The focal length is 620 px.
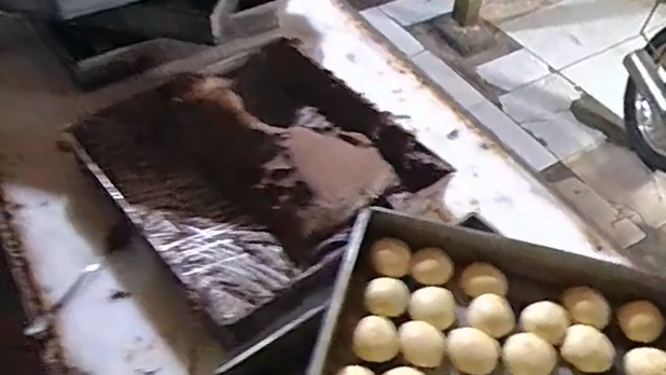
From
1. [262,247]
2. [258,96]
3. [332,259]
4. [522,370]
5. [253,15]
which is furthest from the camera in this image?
[253,15]

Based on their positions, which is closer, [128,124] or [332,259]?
[332,259]

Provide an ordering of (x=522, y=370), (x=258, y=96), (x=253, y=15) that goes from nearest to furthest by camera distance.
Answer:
1. (x=522, y=370)
2. (x=258, y=96)
3. (x=253, y=15)

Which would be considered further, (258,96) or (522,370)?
(258,96)

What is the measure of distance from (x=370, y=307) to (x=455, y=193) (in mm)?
363

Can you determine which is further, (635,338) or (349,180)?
(349,180)

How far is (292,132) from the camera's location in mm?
875

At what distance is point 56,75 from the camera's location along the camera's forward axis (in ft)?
3.454

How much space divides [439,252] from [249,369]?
261 mm

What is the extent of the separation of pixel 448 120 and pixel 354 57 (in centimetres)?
28.7

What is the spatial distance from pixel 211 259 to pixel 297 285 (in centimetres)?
15.0

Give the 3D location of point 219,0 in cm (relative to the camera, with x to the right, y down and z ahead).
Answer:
(-19.1, -31.4, 103.3)

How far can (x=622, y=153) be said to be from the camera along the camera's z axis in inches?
91.84

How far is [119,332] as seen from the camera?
2.460 feet

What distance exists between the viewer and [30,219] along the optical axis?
2.826 feet

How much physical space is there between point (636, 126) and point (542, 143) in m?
0.352

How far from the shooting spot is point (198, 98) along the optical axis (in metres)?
0.937

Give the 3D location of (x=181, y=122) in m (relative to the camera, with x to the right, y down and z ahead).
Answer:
(-0.227, -0.098, 0.923)

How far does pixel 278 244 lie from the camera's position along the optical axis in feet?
2.867

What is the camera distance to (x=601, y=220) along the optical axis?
216.0 cm

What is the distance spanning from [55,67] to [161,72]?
0.584 ft

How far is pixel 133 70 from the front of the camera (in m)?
1.071

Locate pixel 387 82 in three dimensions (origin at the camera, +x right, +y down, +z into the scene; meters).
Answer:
(0.103, -0.199, 1.167)
